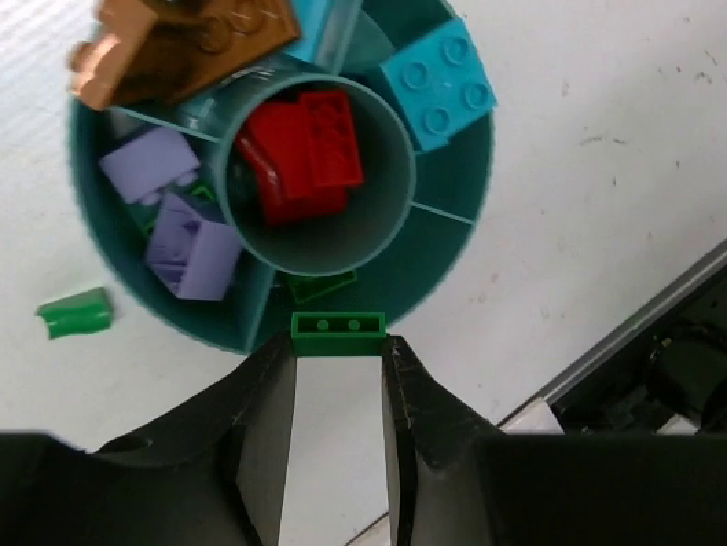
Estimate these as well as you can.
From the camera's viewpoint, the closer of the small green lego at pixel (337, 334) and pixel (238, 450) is pixel (238, 450).
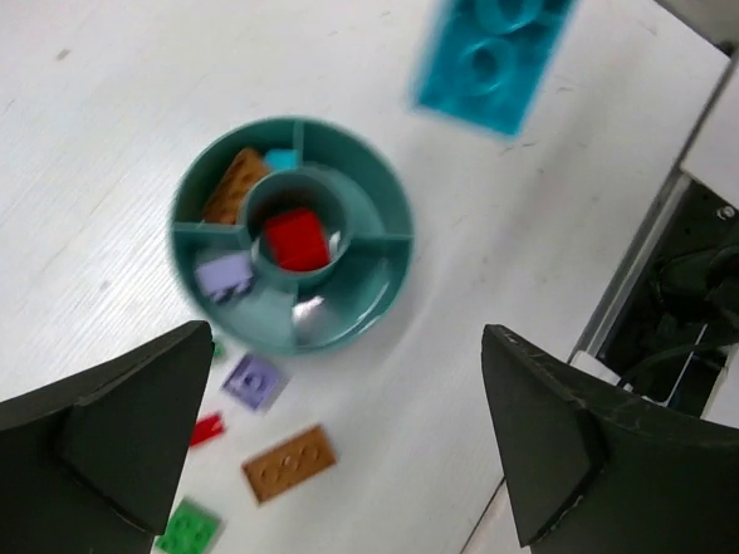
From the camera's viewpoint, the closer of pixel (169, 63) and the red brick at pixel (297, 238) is the red brick at pixel (297, 238).
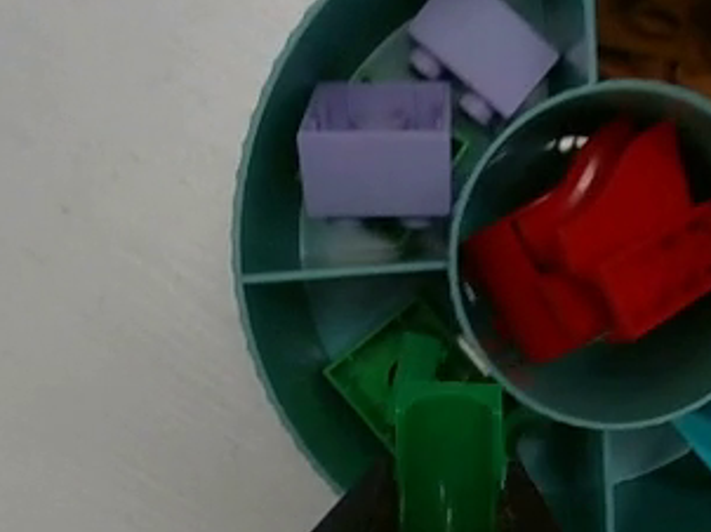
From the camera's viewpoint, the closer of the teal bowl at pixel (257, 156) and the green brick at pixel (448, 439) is the green brick.
